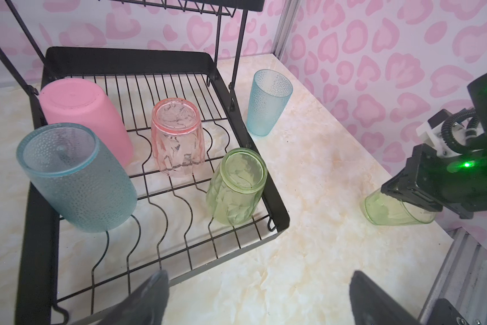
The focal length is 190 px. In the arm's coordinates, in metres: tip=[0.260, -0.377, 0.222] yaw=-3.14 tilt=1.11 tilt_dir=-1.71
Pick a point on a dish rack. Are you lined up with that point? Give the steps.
Dish rack: at (33, 253)
Going straight down, the gripper lands at: (212, 308)
Offset right in the picture ≈ -0.192 m
Offset up in the picture ≈ 0.040 m
Picture right, in the arm's axes = (cos(yaw), sin(yaw)) = (cos(-3.14), sin(-3.14)) = (-1.000, -0.002)
Picture up, in the arm's axes = (-sin(yaw), cos(yaw)) = (0.002, -1.000)
Move = offset right × picture right + offset up × picture up = -0.192 × (-1.000, -0.002) + 0.040 × (0.002, -1.000) = (0.192, -0.040) m
Goal = tip + move = (0.260, -0.377) + (0.192, -0.040) = (0.452, -0.417) m
Distance to move = √(0.192² + (-0.040)²) = 0.196 m
Lined up (within 0.02 m)? 0.196 ≥ 0.02, so no
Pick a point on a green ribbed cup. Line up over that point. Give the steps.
Green ribbed cup: at (236, 184)
Going straight down, the gripper lands at: (212, 308)
Offset right in the picture ≈ 0.003 m
Offset up in the picture ≈ 0.113 m
Picture right, in the arm's axes = (cos(yaw), sin(yaw)) = (cos(-3.14), sin(-3.14)) = (-1.000, -0.002)
Picture up, in the arm's axes = (-sin(yaw), cos(yaw)) = (0.002, -1.000)
Move = offset right × picture right + offset up × picture up = 0.003 × (-1.000, -0.002) + 0.113 × (0.002, -1.000) = (-0.003, -0.113) m
Goal = tip + move = (0.260, -0.377) + (-0.003, -0.113) = (0.257, -0.490) m
Distance to move = √((-0.003)² + (-0.113)²) = 0.113 m
Lined up before moving (within 0.02 m)? 0.113 ≥ 0.02, so no
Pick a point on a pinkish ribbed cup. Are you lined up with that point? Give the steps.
Pinkish ribbed cup: at (177, 137)
Going straight down, the gripper lands at: (212, 308)
Offset right in the picture ≈ -0.079 m
Offset up in the picture ≈ 0.172 m
Picture right, in the arm's axes = (cos(yaw), sin(yaw)) = (cos(-3.14), sin(-3.14)) = (-1.000, -0.002)
Picture up, in the arm's axes = (-sin(yaw), cos(yaw)) = (0.002, -1.000)
Move = offset right × picture right + offset up × picture up = -0.079 × (-1.000, -0.002) + 0.172 × (0.002, -1.000) = (0.079, -0.172) m
Goal = tip + move = (0.260, -0.377) + (0.079, -0.172) = (0.339, -0.549) m
Distance to move = √(0.079² + (-0.172)²) = 0.189 m
Lined up (within 0.02 m)? 0.189 ≥ 0.02, so no
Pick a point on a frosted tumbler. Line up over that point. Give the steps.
Frosted tumbler: at (78, 178)
Going straight down, the gripper lands at: (212, 308)
Offset right in the picture ≈ -0.145 m
Offset up in the picture ≈ 0.087 m
Picture right, in the arm's axes = (cos(yaw), sin(yaw)) = (cos(-3.14), sin(-3.14)) = (-1.000, -0.002)
Picture up, in the arm's axes = (-sin(yaw), cos(yaw)) = (0.002, -1.000)
Move = offset right × picture right + offset up × picture up = -0.145 × (-1.000, -0.002) + 0.087 × (0.002, -1.000) = (0.145, -0.087) m
Goal = tip + move = (0.260, -0.377) + (0.145, -0.087) = (0.405, -0.464) m
Distance to move = √(0.145² + (-0.087)²) = 0.169 m
Lined up before moving (within 0.02 m)? 0.169 ≥ 0.02, so no
